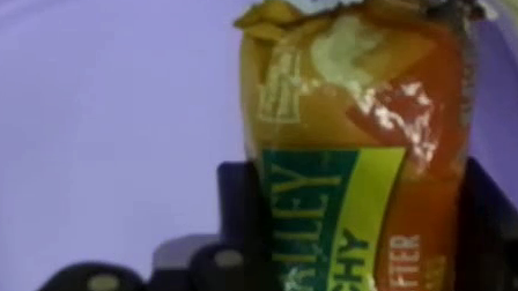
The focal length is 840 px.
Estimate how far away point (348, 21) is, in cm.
14.2
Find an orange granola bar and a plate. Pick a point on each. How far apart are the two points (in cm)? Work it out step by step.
Orange granola bar: at (355, 74), depth: about 14.0 cm
Plate: at (73, 98), depth: about 23.1 cm
Gap across the image: about 6.0 cm
Depth gap = 23.1 - 14.0 = 9.1 cm
Straight-line distance = sqrt(gap across the image^2 + depth gap^2) = sqrt(6.0^2 + 9.1^2) = 10.9 cm
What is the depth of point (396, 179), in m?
0.145
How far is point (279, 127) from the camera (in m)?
0.147
